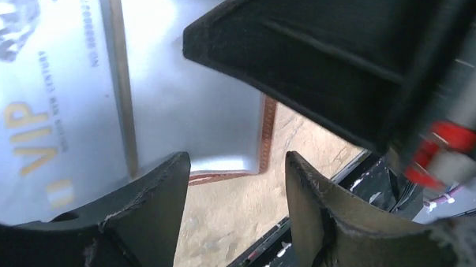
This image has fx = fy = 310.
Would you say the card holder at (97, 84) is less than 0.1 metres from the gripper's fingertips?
Yes
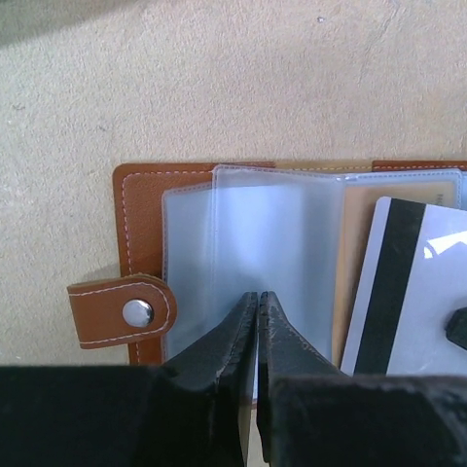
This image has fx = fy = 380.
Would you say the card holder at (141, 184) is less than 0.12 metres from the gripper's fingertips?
Yes
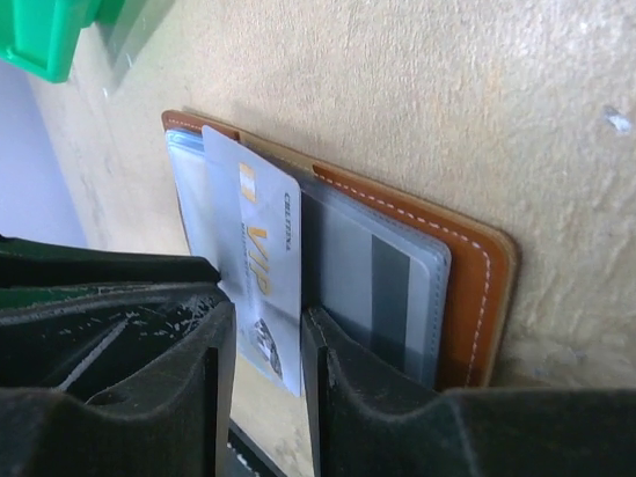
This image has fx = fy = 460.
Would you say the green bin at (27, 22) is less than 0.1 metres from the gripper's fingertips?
No
